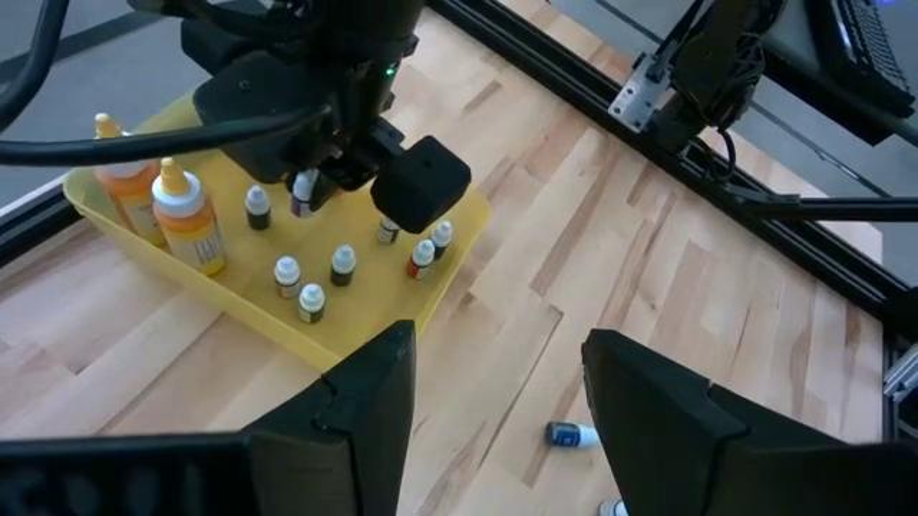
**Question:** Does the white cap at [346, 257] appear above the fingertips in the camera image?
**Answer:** yep

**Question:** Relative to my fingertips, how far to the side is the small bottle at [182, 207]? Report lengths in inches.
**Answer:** left 7.3 in

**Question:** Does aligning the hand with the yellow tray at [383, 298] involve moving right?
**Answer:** nope

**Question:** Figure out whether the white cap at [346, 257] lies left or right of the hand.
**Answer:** left

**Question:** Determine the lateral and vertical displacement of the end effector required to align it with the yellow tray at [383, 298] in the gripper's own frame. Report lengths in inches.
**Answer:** left 3.1 in, down 4.3 in

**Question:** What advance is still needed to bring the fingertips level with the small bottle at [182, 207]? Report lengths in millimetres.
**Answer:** 183 mm

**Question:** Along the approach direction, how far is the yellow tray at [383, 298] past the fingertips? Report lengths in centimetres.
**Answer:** 26.8 cm

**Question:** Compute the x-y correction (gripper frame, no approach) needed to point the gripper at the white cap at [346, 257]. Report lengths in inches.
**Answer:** left 4.0 in, down 2.5 in

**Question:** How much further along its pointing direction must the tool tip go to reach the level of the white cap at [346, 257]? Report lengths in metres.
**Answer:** 0.243 m

